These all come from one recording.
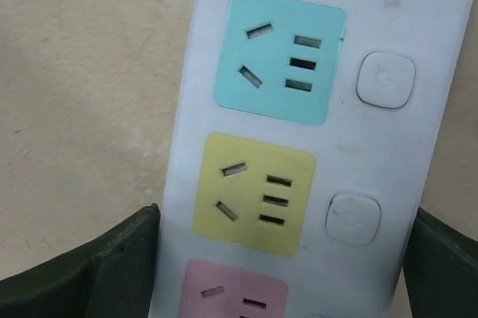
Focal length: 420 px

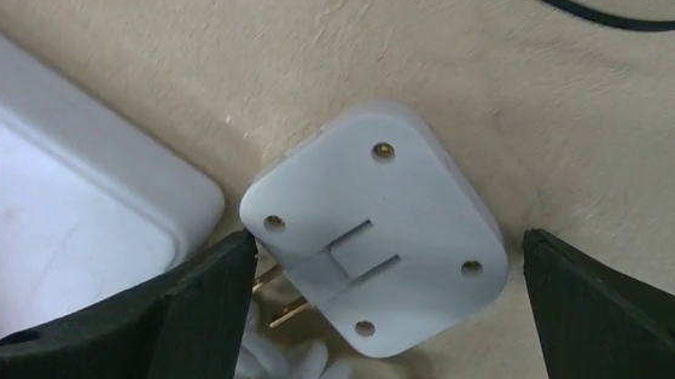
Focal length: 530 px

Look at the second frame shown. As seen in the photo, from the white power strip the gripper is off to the right.
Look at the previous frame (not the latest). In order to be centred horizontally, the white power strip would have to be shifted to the left.
